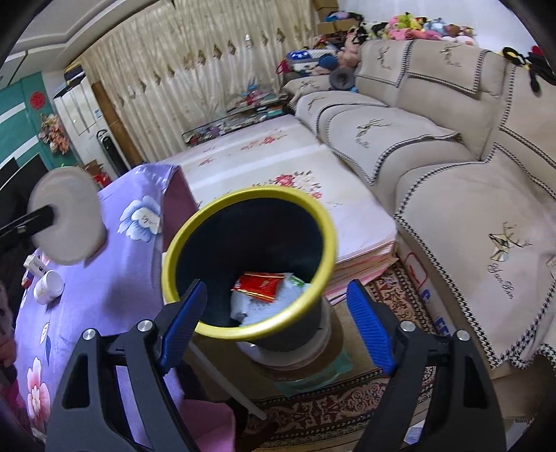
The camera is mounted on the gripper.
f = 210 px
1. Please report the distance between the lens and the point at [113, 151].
1.81 m
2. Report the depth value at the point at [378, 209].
0.87 m
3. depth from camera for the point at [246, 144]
1.77 m
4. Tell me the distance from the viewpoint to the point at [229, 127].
2.19 m
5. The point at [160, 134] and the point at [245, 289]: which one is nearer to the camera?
The point at [245, 289]
